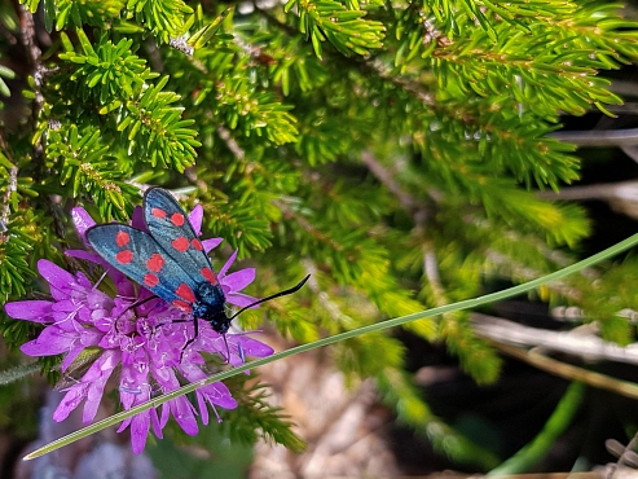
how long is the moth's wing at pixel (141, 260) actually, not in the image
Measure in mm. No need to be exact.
Somewhere around 18 mm.
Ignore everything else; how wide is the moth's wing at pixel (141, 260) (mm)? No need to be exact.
About 7 mm, judging by the image.
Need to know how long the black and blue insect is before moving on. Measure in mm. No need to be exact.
I'd put the black and blue insect at 24 mm.
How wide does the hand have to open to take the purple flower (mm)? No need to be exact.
About 39 mm across.
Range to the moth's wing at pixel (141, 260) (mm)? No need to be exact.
Close to 134 mm.
